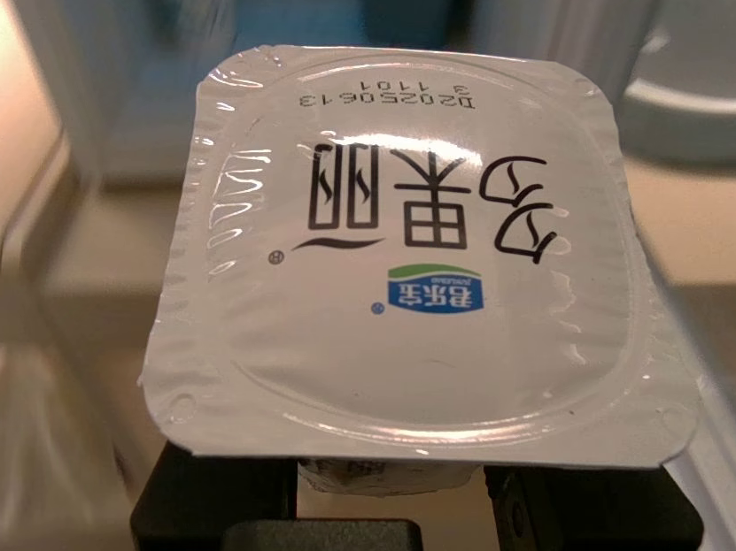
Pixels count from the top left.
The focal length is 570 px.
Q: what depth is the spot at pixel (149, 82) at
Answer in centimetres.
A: Roughly 47.9 centimeters.
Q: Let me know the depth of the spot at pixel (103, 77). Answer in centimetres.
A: Roughly 41.7 centimeters.
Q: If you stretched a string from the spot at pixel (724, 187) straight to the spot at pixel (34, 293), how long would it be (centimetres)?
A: Roughly 55.4 centimeters.
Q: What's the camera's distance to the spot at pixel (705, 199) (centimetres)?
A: Roughly 48.4 centimeters.
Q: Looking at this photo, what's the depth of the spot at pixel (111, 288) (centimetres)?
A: Roughly 40.2 centimeters.
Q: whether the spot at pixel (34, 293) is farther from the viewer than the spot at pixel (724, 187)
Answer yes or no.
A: No.
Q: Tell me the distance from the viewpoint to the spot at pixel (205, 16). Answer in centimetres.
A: Roughly 49.2 centimeters.
